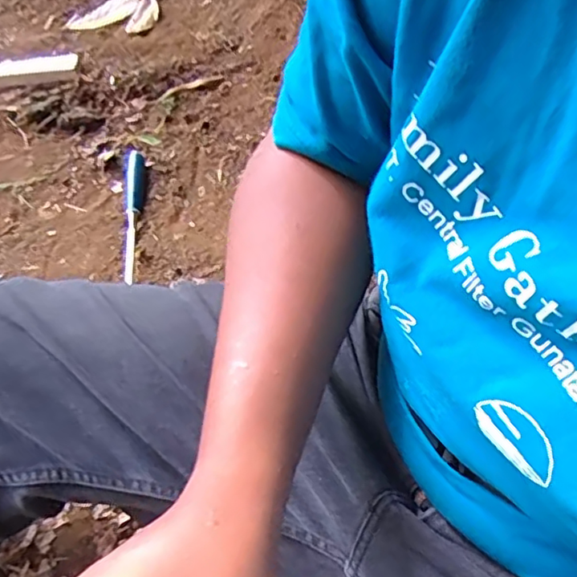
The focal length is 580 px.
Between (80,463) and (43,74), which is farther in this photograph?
(43,74)

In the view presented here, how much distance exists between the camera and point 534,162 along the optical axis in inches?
8.15

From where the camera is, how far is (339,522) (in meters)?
0.345

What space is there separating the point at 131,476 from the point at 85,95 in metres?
0.794

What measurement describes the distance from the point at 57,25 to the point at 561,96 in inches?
49.47

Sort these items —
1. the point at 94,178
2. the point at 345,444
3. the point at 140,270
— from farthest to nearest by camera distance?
the point at 94,178
the point at 140,270
the point at 345,444

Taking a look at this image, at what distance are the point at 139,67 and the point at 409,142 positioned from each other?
938 mm

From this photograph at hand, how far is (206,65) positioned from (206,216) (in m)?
0.342

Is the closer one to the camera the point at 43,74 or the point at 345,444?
the point at 345,444

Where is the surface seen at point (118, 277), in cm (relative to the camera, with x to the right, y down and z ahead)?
(-21.5, -0.9, 79.1)

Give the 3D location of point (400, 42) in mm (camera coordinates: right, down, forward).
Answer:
(48, -101, 249)

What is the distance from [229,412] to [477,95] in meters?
0.168

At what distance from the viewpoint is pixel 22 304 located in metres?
0.435

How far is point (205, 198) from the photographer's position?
33.73 inches

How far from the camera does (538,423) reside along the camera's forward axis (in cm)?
20.6

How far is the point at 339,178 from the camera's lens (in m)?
0.331

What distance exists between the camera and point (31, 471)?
41.4cm

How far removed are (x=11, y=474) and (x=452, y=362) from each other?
1.080 feet

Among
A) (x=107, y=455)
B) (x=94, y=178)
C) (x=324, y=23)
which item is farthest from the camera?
(x=94, y=178)

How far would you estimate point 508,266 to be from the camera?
0.212 m

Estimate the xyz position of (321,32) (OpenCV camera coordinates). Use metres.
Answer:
(0.018, -0.122, 0.297)

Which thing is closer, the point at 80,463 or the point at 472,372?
the point at 472,372

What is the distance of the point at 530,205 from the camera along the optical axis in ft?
0.699
